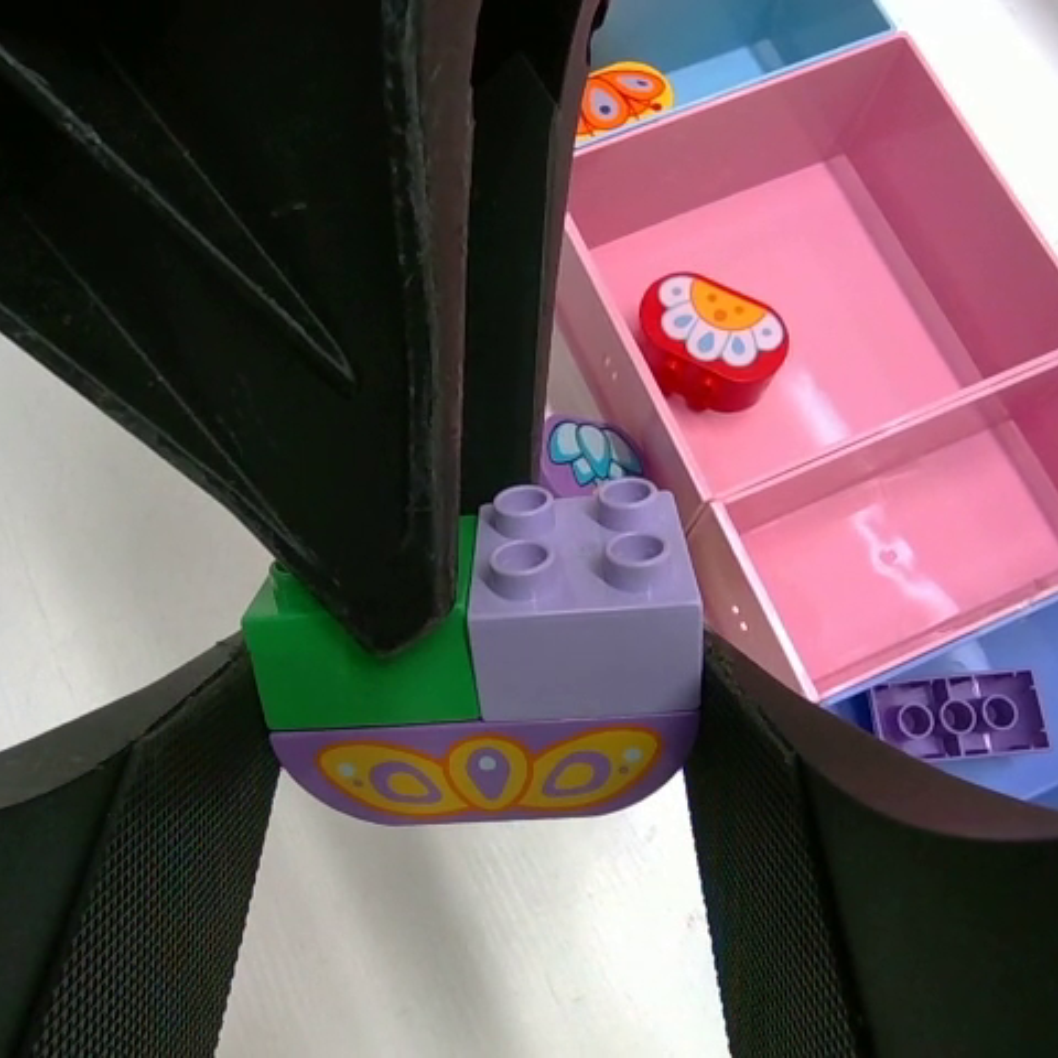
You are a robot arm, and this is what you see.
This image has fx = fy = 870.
Told to pick the object farther left in the photo, which should the robot choose: the lilac brick located at x=587, y=600 or the green brick located at x=316, y=677? Answer: the green brick
Suppose the green brick located at x=316, y=677 gets nudged to the left in the picture; would it end up more centred? Answer: no
Which way should the camera turn, right or left, for the wide pink bin located at x=832, y=188 to still be visible after whatever is at the centre of the current view has left the frame? Answer: right
